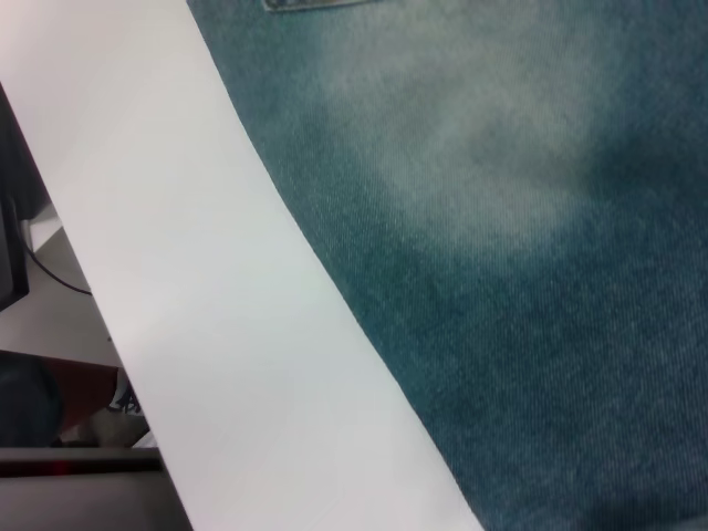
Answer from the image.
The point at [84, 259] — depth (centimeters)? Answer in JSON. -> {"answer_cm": 31.6}
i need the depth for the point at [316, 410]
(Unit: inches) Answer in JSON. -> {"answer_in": 9.6}
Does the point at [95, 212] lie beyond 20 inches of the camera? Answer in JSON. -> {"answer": false}
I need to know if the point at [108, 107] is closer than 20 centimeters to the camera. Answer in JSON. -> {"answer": false}
